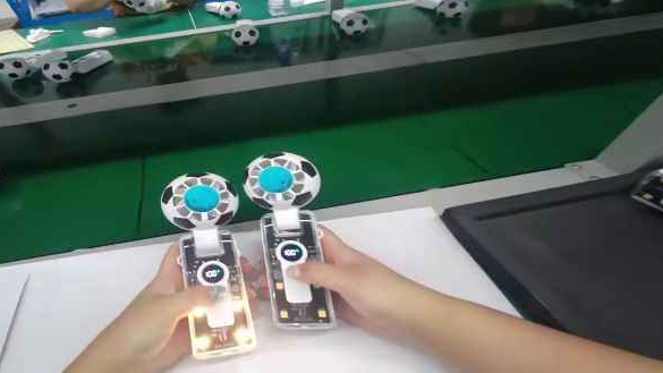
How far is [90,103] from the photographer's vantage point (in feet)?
1.823

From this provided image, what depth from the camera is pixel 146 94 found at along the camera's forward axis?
606 mm

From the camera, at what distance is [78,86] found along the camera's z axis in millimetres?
647

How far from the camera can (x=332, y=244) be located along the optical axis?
1.006ft

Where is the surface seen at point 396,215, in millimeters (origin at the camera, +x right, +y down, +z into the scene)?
(60, 36, 400)

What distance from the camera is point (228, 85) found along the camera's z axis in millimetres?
675

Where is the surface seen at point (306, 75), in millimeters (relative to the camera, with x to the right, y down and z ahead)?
(-50, -306, 721)

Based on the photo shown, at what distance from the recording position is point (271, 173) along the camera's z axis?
28.4 cm

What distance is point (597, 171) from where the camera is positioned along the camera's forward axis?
19.11 inches

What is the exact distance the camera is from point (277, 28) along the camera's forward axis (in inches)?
40.32

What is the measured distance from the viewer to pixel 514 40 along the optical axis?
80.5cm

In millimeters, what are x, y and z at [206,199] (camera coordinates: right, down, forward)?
(-98, 15, 273)

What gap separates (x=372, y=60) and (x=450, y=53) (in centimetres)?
14.5

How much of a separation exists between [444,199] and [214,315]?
0.915ft
